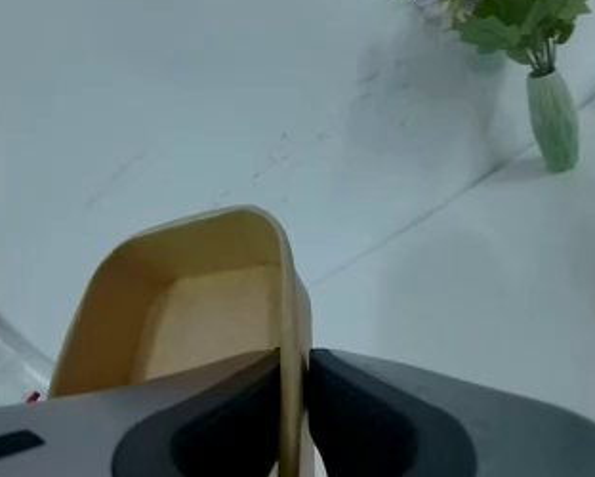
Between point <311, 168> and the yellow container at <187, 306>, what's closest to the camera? The yellow container at <187, 306>
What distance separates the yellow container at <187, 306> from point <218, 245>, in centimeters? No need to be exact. 4 cm
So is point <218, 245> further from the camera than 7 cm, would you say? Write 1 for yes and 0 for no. 1
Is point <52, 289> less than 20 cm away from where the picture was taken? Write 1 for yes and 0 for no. 0
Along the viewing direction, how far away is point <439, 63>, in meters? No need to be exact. 0.30 m
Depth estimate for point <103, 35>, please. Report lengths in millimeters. 261 mm
